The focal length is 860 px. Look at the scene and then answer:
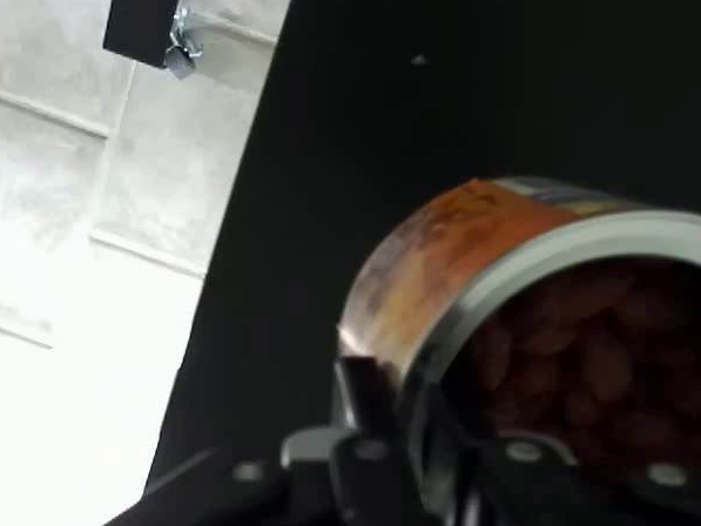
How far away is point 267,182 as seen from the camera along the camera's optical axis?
35.3 cm

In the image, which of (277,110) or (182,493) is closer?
(182,493)

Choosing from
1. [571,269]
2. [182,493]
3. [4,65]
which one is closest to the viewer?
[182,493]

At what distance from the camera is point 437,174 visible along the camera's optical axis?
1.154 feet

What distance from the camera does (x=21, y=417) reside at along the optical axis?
1.296 meters

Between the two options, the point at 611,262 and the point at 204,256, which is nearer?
the point at 611,262

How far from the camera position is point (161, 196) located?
1.194m

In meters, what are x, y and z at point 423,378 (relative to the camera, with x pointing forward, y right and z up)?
(0.160, 0.013, -0.021)

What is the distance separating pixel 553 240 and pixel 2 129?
1140 mm

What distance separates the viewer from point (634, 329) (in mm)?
182

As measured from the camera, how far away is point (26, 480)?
4.370 ft

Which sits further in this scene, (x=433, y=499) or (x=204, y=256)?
(x=204, y=256)

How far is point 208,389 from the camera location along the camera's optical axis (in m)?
0.378

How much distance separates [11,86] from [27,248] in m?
0.229

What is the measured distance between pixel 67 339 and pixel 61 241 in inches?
6.14

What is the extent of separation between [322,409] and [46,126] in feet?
3.000

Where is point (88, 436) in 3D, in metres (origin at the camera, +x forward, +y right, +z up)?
(1.306, -0.413, -0.273)

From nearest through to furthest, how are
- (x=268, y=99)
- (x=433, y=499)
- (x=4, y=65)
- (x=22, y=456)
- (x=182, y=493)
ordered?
1. (x=182, y=493)
2. (x=433, y=499)
3. (x=268, y=99)
4. (x=4, y=65)
5. (x=22, y=456)

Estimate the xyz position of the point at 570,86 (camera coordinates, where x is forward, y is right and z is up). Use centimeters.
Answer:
(34.3, 8.1, 6.5)

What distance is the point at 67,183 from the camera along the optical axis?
3.887ft

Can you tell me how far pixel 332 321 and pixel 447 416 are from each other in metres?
0.224

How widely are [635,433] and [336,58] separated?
20.6 cm

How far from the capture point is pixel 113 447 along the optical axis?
4.313ft
